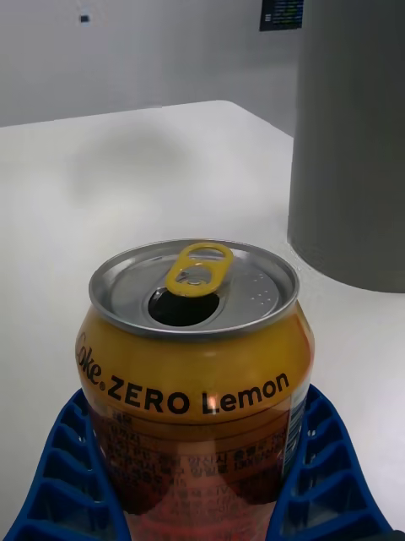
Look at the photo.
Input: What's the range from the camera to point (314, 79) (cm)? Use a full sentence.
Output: Judging by eye, point (314, 79) is 23.2 centimetres from the camera.
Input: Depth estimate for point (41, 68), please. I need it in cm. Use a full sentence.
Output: The camera depth at point (41, 68) is 119.1 centimetres.
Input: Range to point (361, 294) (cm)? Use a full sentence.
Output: In camera coordinates, point (361, 294) has a depth of 28.8 centimetres.
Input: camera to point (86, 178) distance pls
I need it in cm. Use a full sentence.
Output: In camera coordinates, point (86, 178) has a depth of 46.2 centimetres.
